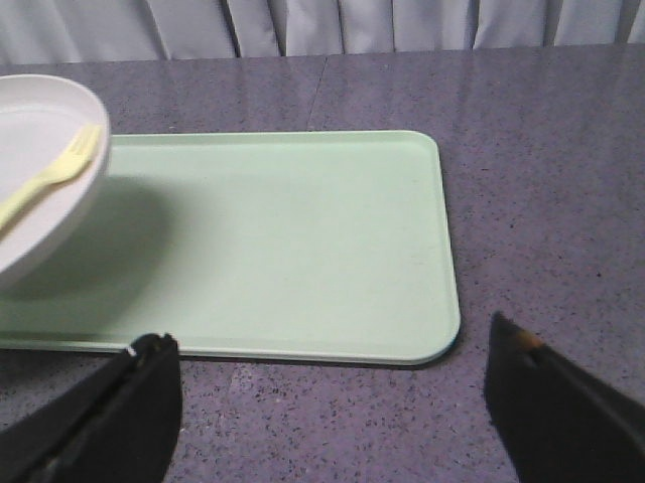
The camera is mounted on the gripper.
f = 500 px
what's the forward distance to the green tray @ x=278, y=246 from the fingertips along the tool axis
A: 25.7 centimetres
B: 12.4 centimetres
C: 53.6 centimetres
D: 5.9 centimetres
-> A
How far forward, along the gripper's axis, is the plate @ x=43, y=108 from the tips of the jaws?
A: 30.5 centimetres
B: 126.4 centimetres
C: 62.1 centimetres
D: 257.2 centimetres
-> A
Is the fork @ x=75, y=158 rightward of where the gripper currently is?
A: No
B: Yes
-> A
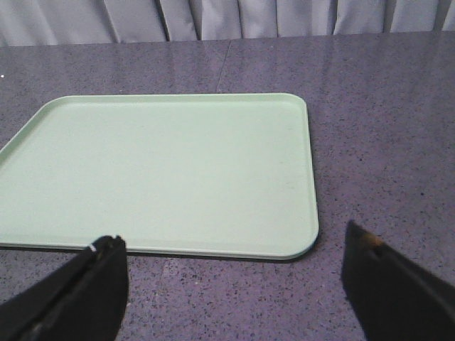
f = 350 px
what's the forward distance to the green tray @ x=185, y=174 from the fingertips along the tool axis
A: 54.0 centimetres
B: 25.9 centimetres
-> B
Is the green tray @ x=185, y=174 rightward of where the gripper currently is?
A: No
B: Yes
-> A
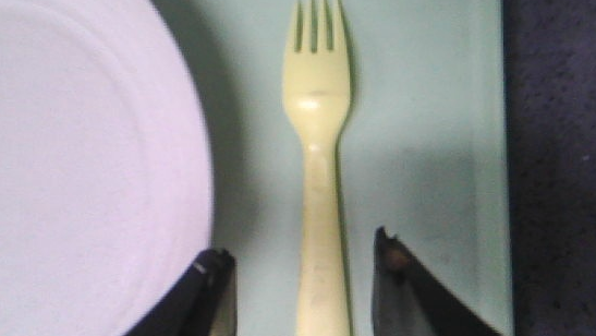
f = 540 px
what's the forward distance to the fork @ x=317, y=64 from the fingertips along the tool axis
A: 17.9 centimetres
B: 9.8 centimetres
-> B
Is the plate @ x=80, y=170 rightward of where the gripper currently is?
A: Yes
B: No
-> B
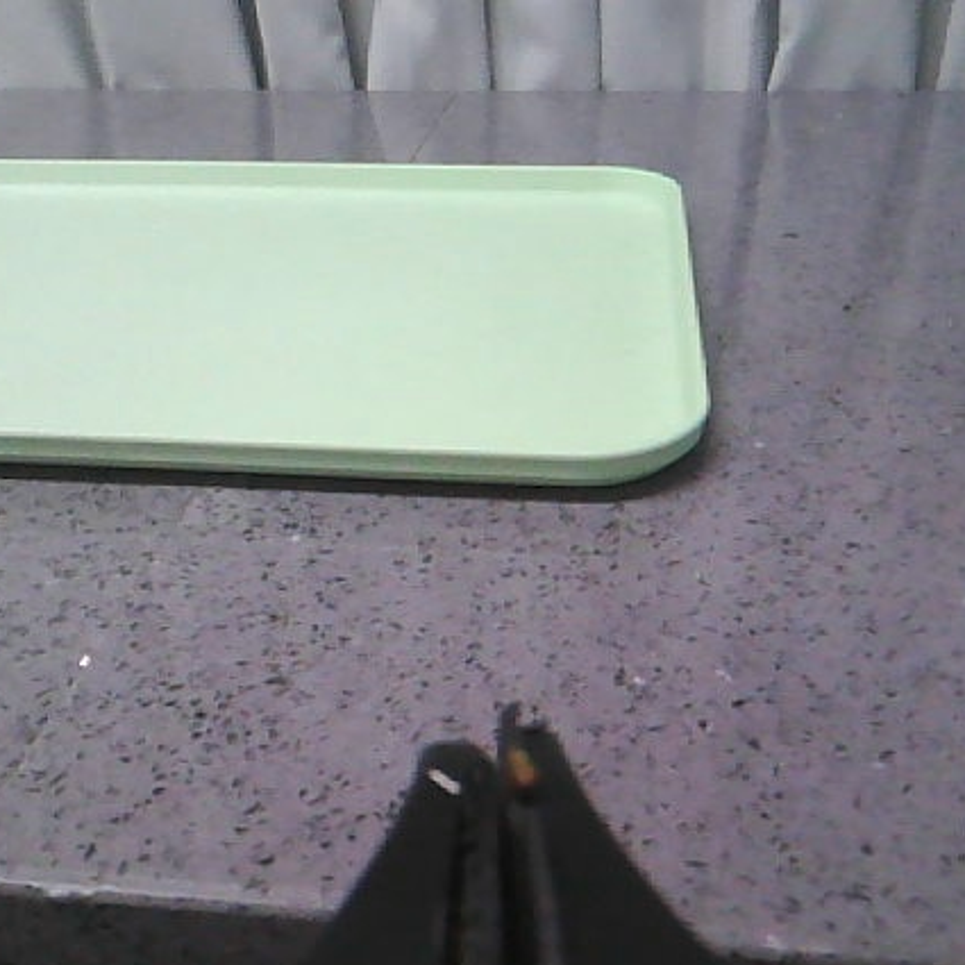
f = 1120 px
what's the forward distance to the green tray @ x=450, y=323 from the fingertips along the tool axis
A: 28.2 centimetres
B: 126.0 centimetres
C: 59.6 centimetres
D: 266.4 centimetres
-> A
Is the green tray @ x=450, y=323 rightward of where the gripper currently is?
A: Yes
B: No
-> B
